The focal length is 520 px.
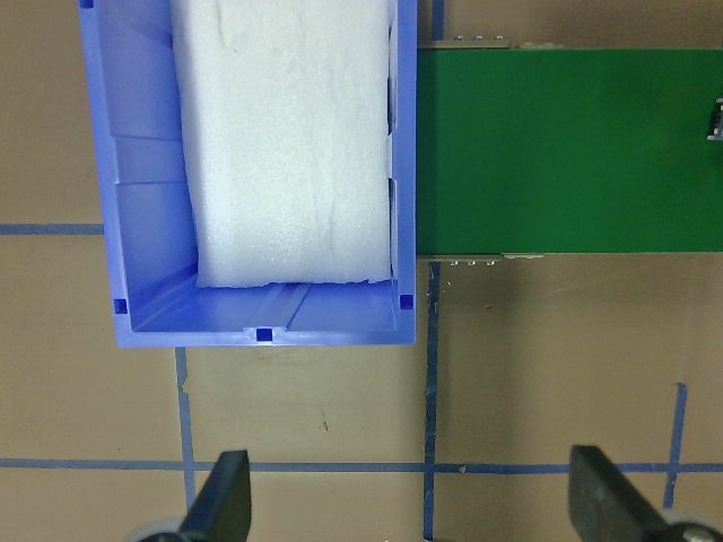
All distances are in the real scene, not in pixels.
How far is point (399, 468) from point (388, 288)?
20.3cm

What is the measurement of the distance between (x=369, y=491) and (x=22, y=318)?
1.217 feet

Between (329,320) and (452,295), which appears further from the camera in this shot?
(452,295)

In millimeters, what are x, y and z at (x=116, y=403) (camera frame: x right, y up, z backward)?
(-241, -129, -504)

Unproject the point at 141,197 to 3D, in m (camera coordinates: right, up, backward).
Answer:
(-0.154, 0.050, -0.359)

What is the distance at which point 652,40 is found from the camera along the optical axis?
43.2 centimetres

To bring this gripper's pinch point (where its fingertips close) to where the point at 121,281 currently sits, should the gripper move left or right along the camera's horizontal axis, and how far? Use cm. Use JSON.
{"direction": "left", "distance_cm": 17.0}

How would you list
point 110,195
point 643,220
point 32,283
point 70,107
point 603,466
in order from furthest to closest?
point 32,283, point 70,107, point 643,220, point 110,195, point 603,466

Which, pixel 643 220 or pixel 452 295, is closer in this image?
pixel 643 220

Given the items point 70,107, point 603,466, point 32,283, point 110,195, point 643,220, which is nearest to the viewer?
point 603,466

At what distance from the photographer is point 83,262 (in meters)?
0.47

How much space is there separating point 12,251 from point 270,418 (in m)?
0.28

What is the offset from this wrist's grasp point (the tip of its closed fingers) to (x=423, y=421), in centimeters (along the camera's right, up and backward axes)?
(4.3, -8.8, -34.4)

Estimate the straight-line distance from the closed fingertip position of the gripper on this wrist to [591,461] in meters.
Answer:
0.05

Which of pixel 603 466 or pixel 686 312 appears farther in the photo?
pixel 686 312

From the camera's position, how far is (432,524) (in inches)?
20.74

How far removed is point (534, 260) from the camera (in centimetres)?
47.0

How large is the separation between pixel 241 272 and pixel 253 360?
0.340 feet

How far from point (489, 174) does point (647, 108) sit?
0.12m

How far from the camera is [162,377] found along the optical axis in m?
0.50

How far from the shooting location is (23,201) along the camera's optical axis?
464 millimetres

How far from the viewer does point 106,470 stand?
51.9 cm

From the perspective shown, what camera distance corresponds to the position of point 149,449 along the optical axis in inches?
20.21

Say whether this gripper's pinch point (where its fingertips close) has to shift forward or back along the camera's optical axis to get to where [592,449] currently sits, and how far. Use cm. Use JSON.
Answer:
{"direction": "back", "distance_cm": 2.2}

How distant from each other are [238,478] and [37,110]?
44.4cm

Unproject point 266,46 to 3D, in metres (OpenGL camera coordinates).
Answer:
(-0.077, 0.170, -0.398)

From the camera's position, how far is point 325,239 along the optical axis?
426mm
